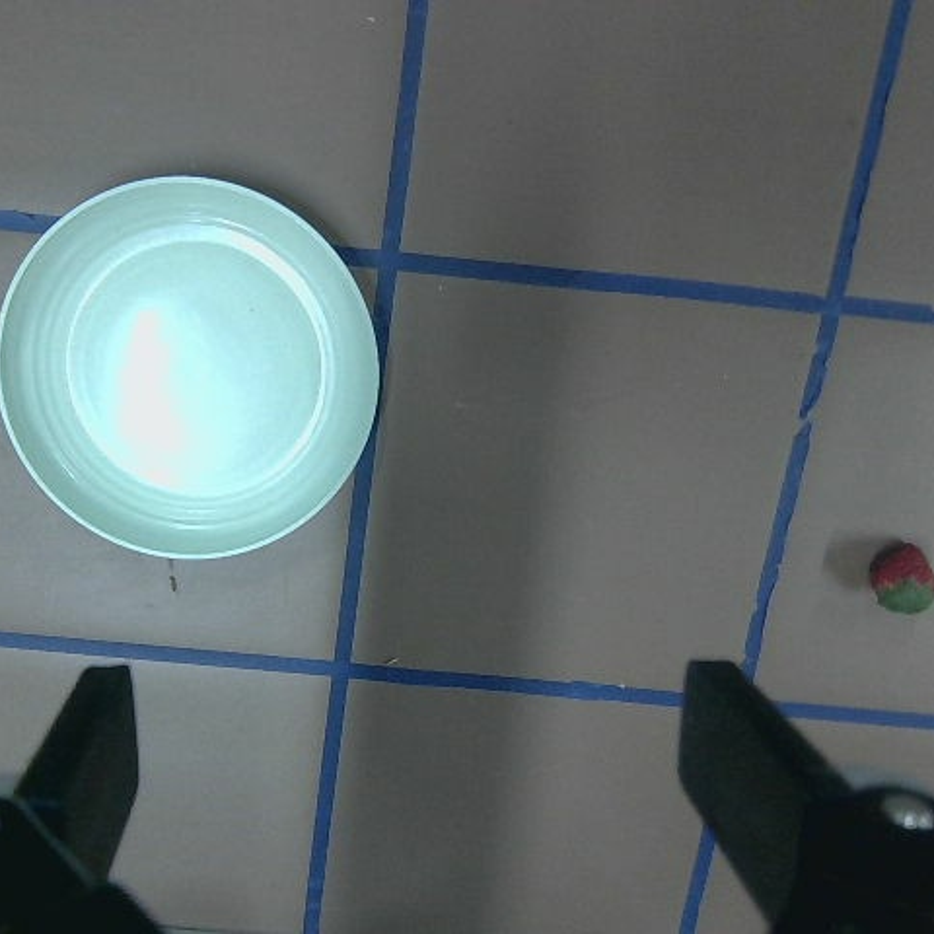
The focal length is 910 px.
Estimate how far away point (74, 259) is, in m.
0.46
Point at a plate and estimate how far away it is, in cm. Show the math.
Pixel: (183, 360)
Opposite edges: (186, 178), (186, 557)
Apparent size = 557 − 178 = 379 px
Real size ≈ 19.5 cm
Depth = focal length × real size / apparent size = 910 × 19.5 / 379 = 46.8 cm
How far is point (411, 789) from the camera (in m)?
0.55
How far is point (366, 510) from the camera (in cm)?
50.5
